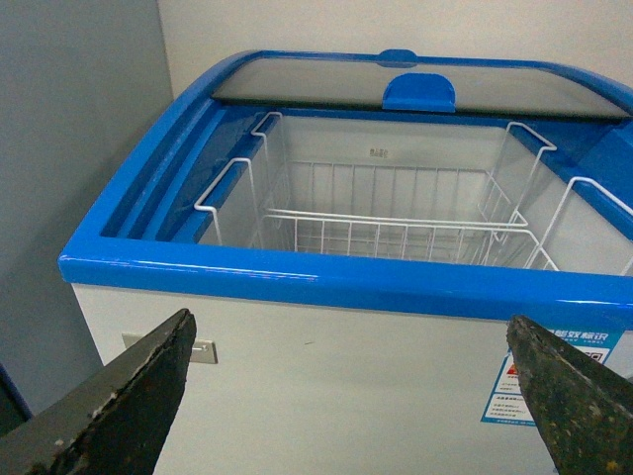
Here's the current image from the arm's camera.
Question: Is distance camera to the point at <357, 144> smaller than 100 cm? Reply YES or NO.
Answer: YES

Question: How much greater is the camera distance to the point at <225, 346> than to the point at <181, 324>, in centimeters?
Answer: 20.0 cm

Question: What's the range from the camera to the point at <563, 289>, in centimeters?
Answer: 24.8 cm

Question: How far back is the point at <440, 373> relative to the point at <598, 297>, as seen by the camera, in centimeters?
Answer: 4.1 cm

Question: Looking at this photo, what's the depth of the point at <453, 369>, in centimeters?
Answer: 28.3 cm

